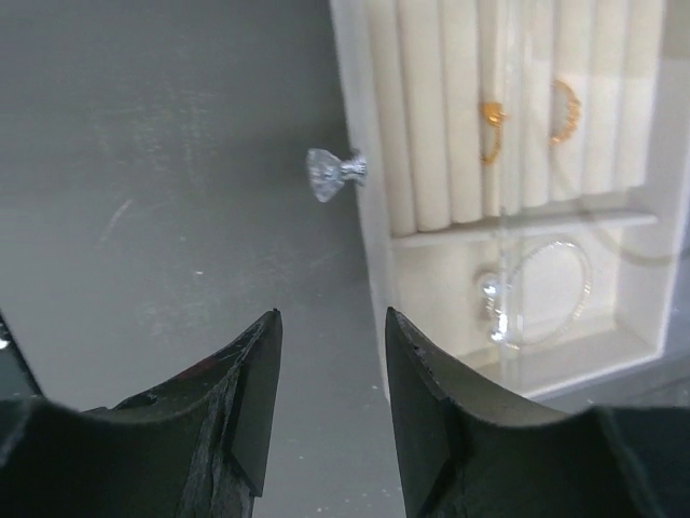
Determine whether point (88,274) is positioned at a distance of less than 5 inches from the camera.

no

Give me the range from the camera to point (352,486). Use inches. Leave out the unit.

12.4

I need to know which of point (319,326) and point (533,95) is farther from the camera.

point (319,326)

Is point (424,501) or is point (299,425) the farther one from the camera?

point (299,425)

